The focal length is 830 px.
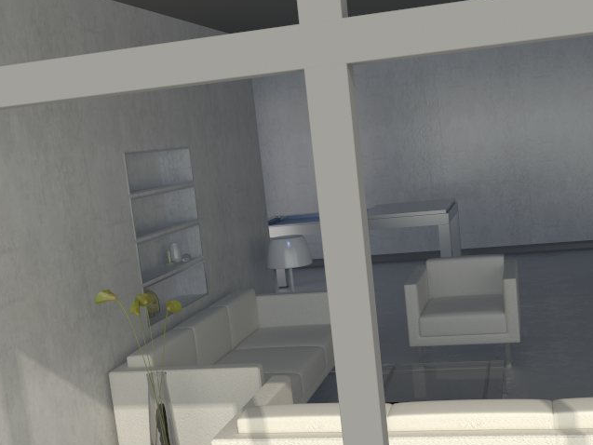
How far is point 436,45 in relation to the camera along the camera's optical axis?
901 millimetres

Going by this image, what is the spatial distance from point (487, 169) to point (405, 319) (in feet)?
11.3

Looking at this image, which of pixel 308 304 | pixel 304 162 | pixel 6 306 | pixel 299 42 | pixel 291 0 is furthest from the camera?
pixel 304 162

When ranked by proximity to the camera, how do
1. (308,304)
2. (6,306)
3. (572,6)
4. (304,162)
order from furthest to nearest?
1. (304,162)
2. (308,304)
3. (6,306)
4. (572,6)

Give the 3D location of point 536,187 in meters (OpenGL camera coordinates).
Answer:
(2.87, 0.42, -9.82)

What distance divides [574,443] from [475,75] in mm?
7704

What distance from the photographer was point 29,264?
12.0 ft

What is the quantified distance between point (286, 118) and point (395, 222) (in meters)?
3.13

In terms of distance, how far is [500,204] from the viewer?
392 inches

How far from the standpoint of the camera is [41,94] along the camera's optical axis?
103 centimetres

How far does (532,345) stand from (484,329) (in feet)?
2.10

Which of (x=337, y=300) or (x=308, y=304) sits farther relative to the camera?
(x=308, y=304)

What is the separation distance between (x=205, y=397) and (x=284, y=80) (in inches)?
274

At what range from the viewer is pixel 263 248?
6807 millimetres

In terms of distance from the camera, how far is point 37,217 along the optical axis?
12.3 ft

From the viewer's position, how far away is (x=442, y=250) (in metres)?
7.81

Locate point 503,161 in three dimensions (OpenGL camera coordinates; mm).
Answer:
(2482, 731, -9886)

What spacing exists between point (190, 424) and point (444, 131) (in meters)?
6.74

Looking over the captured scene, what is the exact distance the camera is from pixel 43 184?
3.81m

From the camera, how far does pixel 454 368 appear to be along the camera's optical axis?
194 inches

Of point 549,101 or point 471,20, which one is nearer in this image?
point 471,20

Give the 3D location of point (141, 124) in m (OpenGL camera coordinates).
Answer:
(-0.89, 0.56, -4.82)

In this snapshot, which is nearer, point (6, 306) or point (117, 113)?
point (6, 306)
